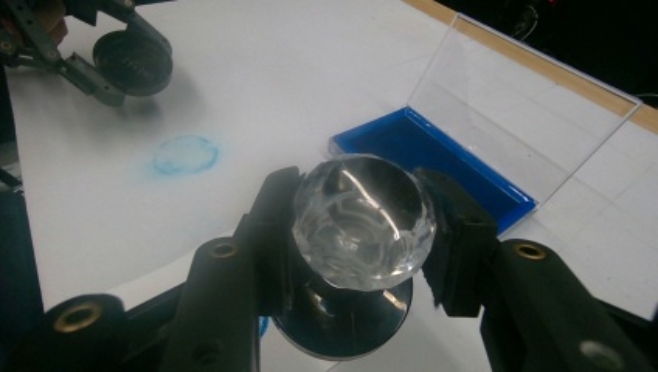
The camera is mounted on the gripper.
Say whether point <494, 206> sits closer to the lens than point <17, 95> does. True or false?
true
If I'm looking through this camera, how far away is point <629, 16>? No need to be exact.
1.35 meters
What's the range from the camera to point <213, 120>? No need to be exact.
0.30 meters
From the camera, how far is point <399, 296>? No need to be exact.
0.10 meters
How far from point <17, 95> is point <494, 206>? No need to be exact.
0.41 meters
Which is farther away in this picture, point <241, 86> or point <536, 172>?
point <241, 86>
